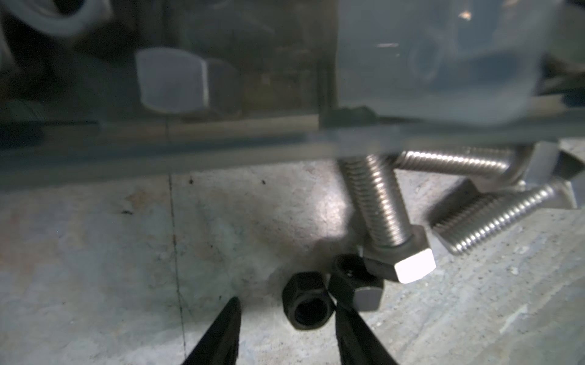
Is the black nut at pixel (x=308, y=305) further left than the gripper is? no
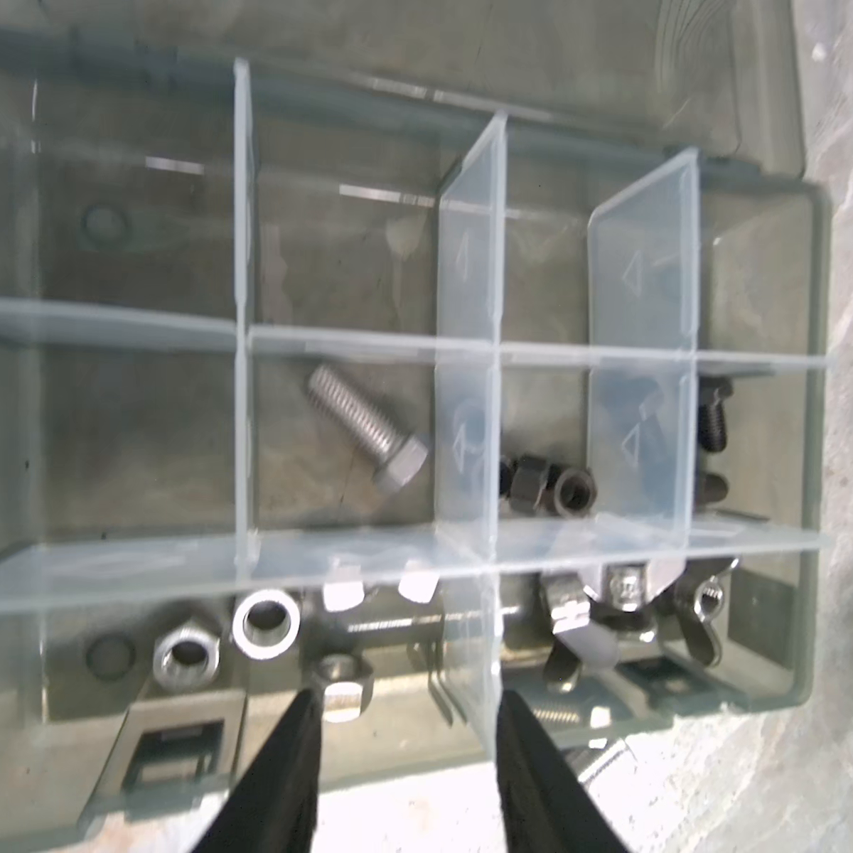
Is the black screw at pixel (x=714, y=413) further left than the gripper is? no
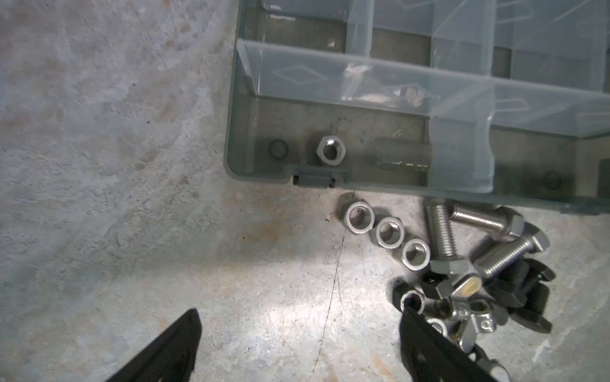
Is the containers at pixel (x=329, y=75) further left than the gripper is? no
